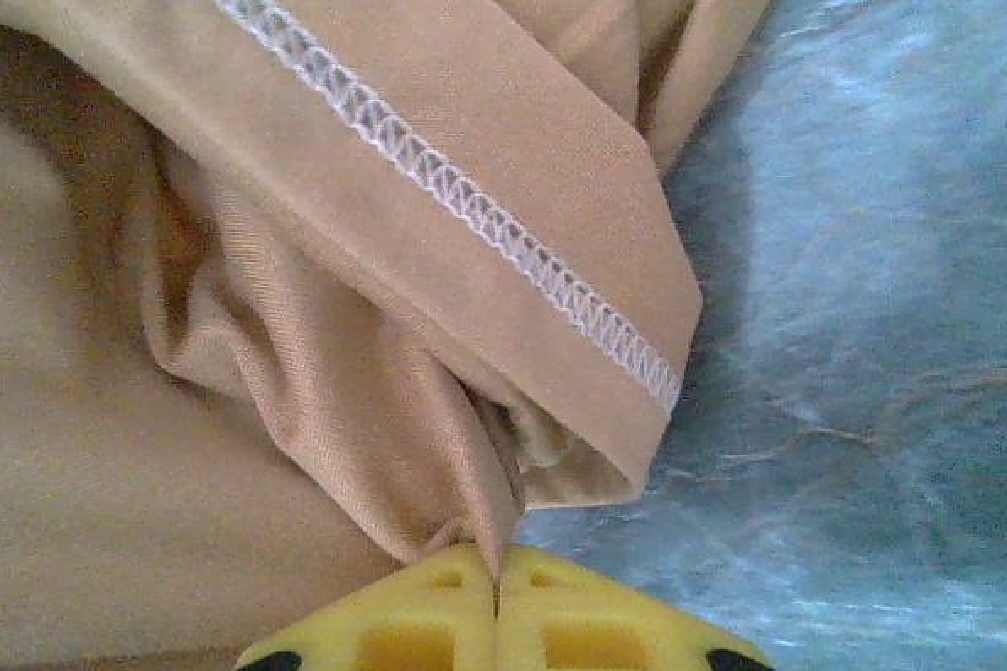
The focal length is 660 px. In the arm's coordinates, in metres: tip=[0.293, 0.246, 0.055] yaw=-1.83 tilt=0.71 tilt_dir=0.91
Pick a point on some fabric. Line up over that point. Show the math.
Fabric: at (326, 291)
Spot straight below the gripper: (633, 484)
Offset right in the image ≈ -0.016 m
Offset up in the image ≈ 0.041 m
Image right, in the arm's axes = (cos(yaw), sin(yaw)) = (cos(-1.83), sin(-1.83)) = (-0.256, -0.967)
Image up, in the arm's axes = (-sin(yaw), cos(yaw)) = (0.967, -0.256)
Move = offset right × image right + offset up × image up = -0.016 × (-0.256, -0.967) + 0.041 × (0.967, -0.256) = (0.044, 0.005) m
Goal = tip + move = (0.293, 0.246) + (0.044, 0.005) = (0.337, 0.251) m
Distance to move = √(0.044² + 0.005²) = 0.044 m
Lined up already (within 0.02 m)? 0.044 ≥ 0.02, so no
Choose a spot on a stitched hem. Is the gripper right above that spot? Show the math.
Stitched hem: at (240, 0)
Spot straight below the gripper: (633, 484)
Offset right in the image ≈ -0.014 m
Offset up in the image ≈ 0.073 m
Image right, in the arm's axes = (cos(yaw), sin(yaw)) = (cos(-1.83), sin(-1.83)) = (-0.256, -0.967)
Image up, in the arm's axes = (-sin(yaw), cos(yaw)) = (0.967, -0.256)
Move = offset right × image right + offset up × image up = -0.014 × (-0.256, -0.967) + 0.073 × (0.967, -0.256) = (0.074, -0.005) m
Goal = tip + move = (0.293, 0.246) + (0.074, -0.005) = (0.367, 0.241) m
Distance to move = √(0.074² + (-0.005)²) = 0.074 m
Lined up (within 0.02 m)? 0.074 ≥ 0.02, so no
